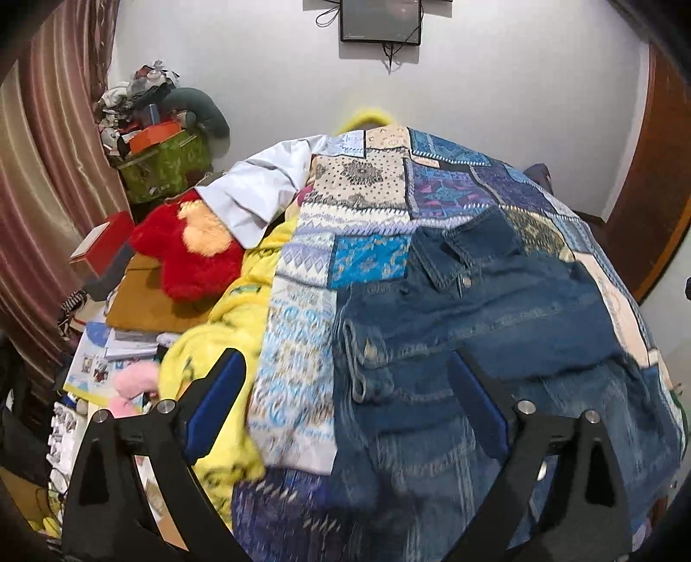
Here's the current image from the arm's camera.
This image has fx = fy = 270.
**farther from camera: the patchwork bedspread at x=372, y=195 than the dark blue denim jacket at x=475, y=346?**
Yes

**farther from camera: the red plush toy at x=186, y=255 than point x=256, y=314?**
Yes

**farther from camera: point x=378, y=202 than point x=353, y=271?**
Yes

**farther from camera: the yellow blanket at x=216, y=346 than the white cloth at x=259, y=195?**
No

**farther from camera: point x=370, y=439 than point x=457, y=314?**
No

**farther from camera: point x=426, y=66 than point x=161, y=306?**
Yes

